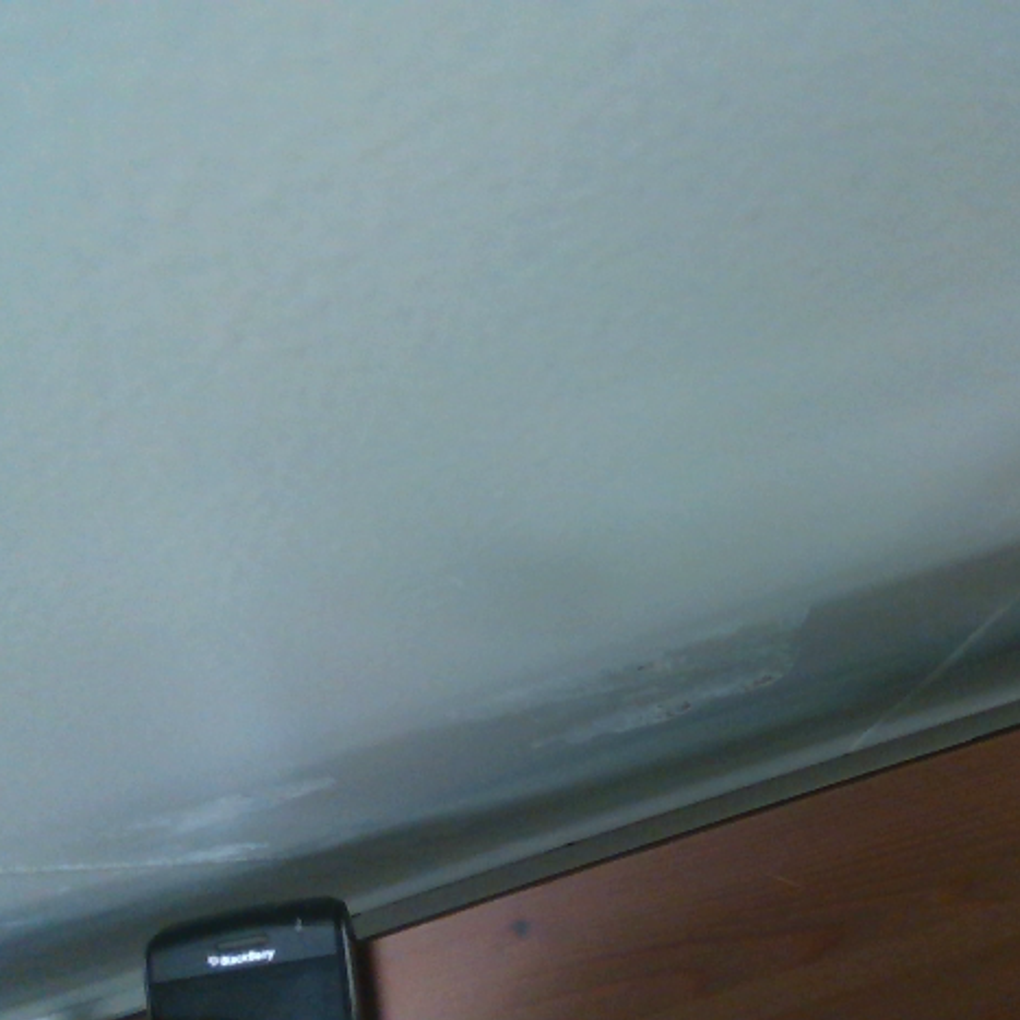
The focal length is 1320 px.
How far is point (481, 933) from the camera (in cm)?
37.9
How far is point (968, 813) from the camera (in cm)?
37.8
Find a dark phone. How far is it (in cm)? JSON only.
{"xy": [252, 981], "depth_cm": 36.5}
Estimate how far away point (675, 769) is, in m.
0.394
